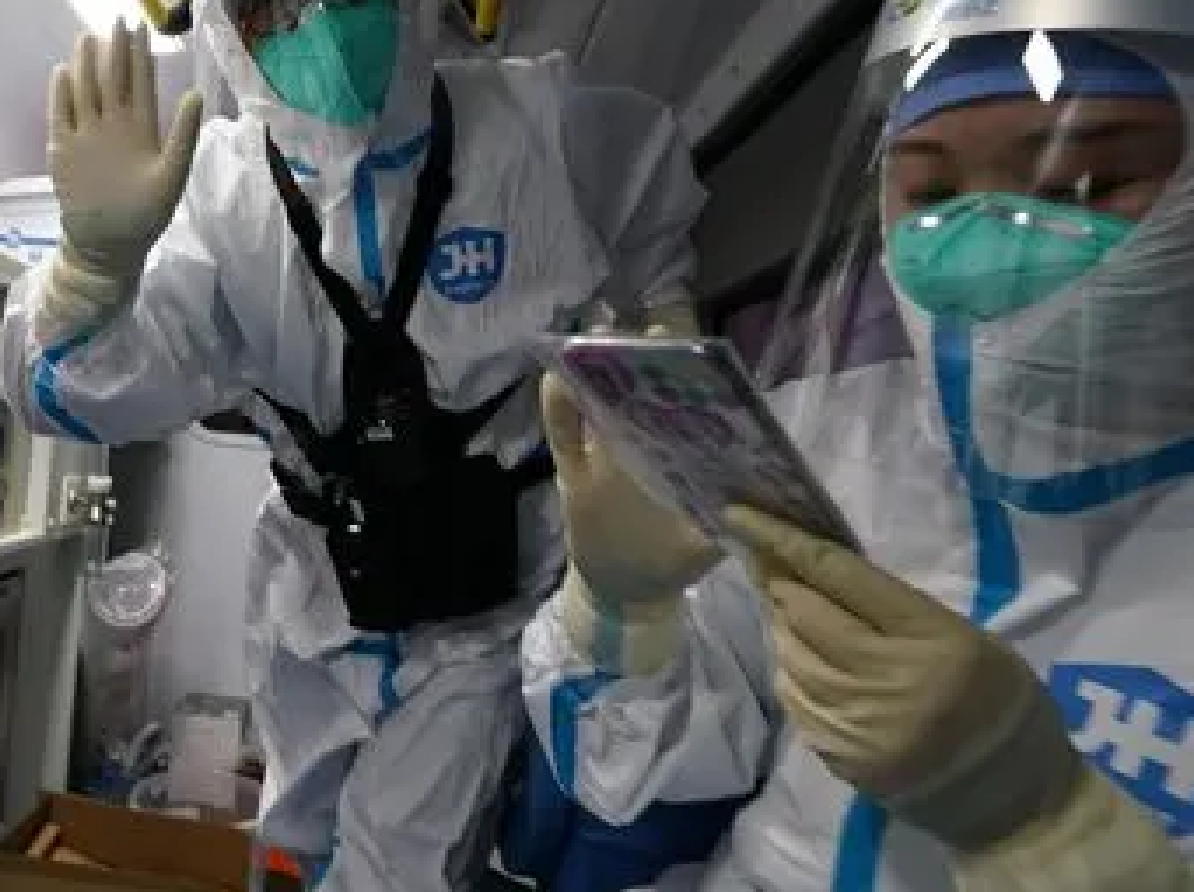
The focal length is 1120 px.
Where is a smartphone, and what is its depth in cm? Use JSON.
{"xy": [695, 428], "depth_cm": 43.9}
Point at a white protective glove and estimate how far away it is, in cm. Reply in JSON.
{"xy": [996, 795], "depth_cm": 42.8}
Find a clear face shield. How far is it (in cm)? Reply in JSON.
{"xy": [1104, 222], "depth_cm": 48.2}
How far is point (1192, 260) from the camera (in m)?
0.471
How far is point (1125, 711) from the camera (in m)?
0.477
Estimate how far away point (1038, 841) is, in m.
0.422
